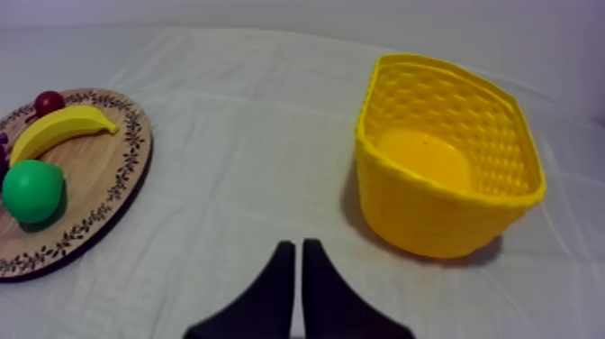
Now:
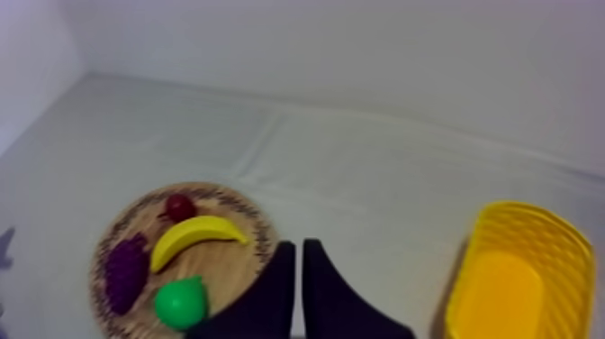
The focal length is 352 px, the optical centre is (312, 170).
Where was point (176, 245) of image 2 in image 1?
[38, 140]
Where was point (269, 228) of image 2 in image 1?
[141, 116]
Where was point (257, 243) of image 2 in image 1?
[128, 130]
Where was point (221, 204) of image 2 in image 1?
[95, 103]
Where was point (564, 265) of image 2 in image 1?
[487, 130]
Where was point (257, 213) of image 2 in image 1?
[130, 105]
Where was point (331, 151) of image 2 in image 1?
[213, 59]
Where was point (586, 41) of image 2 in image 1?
out of view
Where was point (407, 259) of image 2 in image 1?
[301, 139]
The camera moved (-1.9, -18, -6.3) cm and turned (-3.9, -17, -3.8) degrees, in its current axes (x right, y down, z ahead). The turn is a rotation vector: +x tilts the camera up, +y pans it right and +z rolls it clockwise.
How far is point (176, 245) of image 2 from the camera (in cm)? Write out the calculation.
Same point in image 1: (38, 140)
Lens distortion: too large to triangulate
Depth by eye ≈ 45.1 cm
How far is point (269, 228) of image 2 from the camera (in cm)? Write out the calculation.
Same point in image 1: (141, 116)
Lens distortion: too large to triangulate
Depth by eye ≈ 47.4 cm
